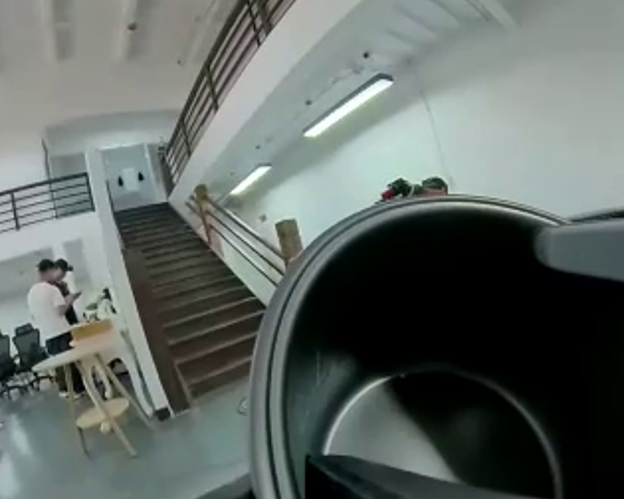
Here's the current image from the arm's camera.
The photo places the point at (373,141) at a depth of 3.29 m.
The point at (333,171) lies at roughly 3.78 m from the camera.
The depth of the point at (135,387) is 1.97 m.
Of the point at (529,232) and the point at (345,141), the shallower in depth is the point at (529,232).
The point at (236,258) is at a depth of 3.81 m.
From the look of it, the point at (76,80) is 4.50 m from the camera.
